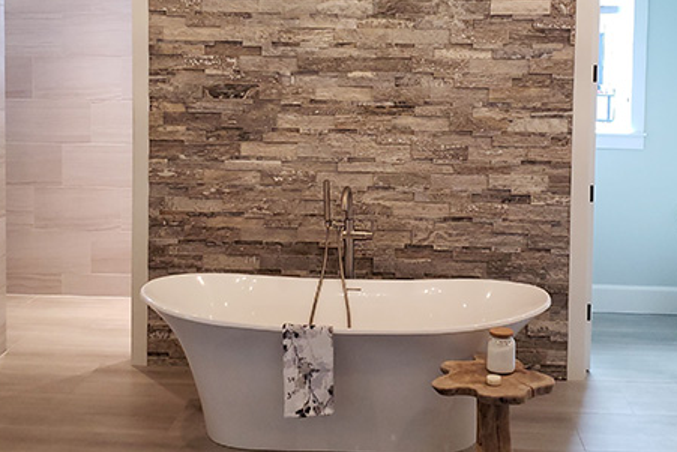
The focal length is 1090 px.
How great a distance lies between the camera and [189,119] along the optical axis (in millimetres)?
5048

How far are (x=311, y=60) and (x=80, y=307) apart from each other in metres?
2.37

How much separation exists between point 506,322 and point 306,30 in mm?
1800

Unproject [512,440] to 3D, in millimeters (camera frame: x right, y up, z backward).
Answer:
(664, -819, -4168)

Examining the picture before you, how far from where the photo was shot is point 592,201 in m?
4.99

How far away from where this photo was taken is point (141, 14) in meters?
5.00

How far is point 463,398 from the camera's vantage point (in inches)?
158

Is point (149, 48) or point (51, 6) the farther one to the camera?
point (51, 6)

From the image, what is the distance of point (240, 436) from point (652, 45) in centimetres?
364

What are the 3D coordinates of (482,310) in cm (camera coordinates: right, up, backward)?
(60, -35, -455)

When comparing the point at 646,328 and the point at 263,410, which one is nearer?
the point at 263,410

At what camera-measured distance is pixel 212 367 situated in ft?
13.1

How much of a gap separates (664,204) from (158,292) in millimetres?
3389

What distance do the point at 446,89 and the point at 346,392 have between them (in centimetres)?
165

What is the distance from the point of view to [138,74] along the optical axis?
5036 millimetres

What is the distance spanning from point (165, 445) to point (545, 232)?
200 cm

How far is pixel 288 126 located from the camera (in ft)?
16.5

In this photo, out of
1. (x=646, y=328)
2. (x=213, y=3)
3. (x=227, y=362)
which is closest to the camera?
(x=227, y=362)

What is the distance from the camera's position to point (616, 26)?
21.1 feet

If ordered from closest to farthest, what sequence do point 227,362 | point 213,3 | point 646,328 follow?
1. point 227,362
2. point 213,3
3. point 646,328

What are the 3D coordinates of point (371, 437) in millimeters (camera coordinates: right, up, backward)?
(121, -777, -4009)

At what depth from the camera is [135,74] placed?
5.03 m

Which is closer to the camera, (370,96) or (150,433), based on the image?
(150,433)
